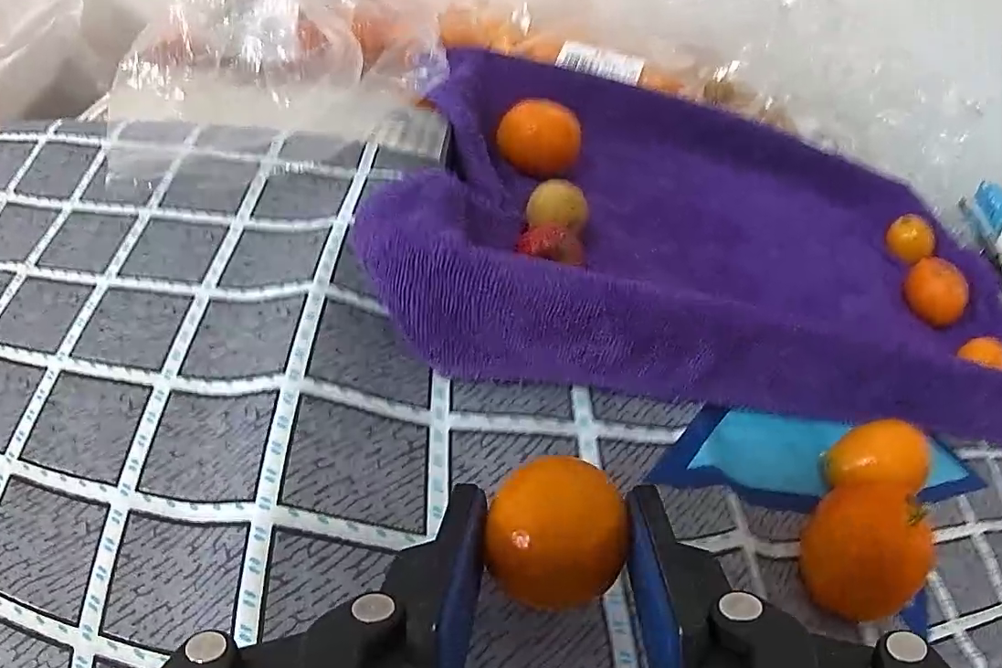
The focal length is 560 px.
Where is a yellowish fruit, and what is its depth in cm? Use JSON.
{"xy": [560, 204], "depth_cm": 20.5}
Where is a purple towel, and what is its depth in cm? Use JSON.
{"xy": [743, 279], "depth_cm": 23.8}
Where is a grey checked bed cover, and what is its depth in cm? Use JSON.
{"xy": [123, 418], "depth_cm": 12.1}
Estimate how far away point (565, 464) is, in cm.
11.0
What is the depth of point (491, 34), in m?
0.340
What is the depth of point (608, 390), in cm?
17.6
